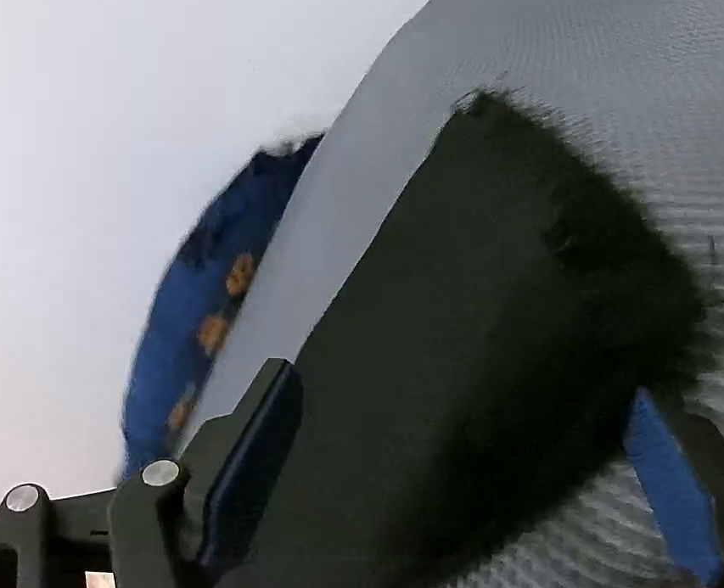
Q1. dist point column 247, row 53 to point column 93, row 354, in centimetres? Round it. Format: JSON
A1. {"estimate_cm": 60}

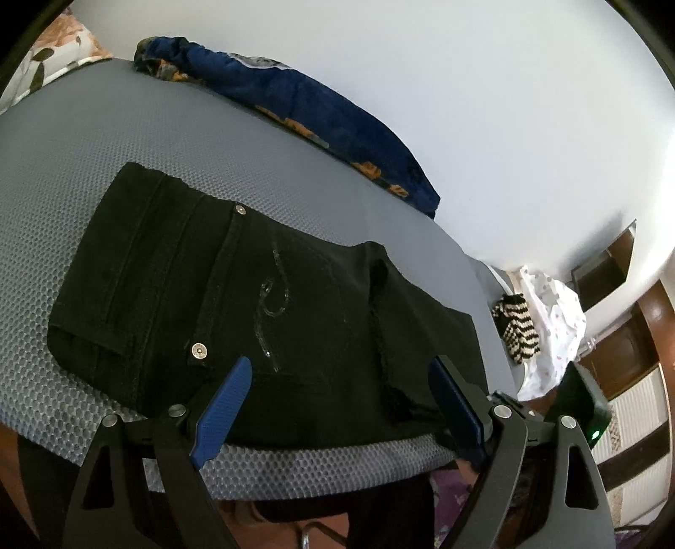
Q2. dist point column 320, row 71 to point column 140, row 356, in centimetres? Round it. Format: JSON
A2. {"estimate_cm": 61}

